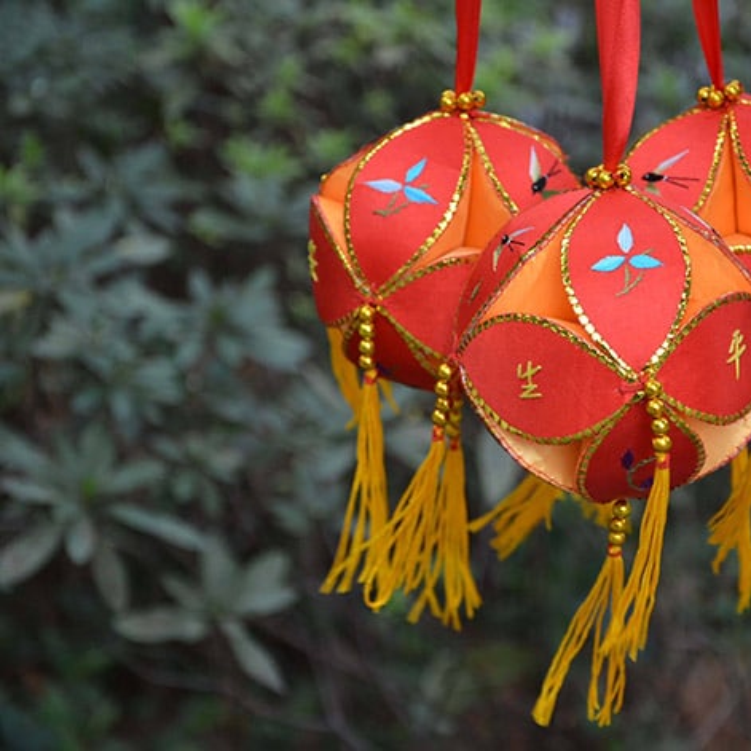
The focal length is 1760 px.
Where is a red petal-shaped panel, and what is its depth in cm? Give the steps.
Position in the image: (625, 276)
Edges: (609, 192), (643, 367)
Size in pixels = sqrt((643 - 609)^2 + (367 - 192)^2) = 178 px
Physical size ≈ 5.0 cm
Depth = focal length * physical size / size in pixels = 1760 * 5.0 / 178 = 49.4 cm
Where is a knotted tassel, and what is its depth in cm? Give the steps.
Position in the image: (365, 472)
Edges: (349, 590), (372, 310)
Size in pixels = sqrt((372 - 349)^2 + (590 - 310)^2) = 281 px
Physical size ≈ 9.1 cm
Depth = focal length * physical size / size in pixels = 1760 * 9.1 / 281 = 57.0 cm
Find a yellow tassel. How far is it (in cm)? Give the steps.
Position in the image: (431, 525)
Edges: (418, 617), (450, 369)
Size in pixels = sqrt((450 - 418)^2 + (617 - 369)^2) = 250 px
Physical size ≈ 8.1 cm
Depth = focal length * physical size / size in pixels = 1760 * 8.1 / 250 = 57.0 cm
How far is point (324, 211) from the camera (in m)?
0.56
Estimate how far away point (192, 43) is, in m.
0.95
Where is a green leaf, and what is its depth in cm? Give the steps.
Position in the image: (158, 526)
Edges: (110, 507), (203, 542)
Size in pixels = sqrt((203 - 110)^2 + (542 - 507)^2) = 99 px
Physical size ≈ 4.7 cm
Depth = focal length * physical size / size in pixels = 1760 * 4.7 / 99 = 83.6 cm
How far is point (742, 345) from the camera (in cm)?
49.7
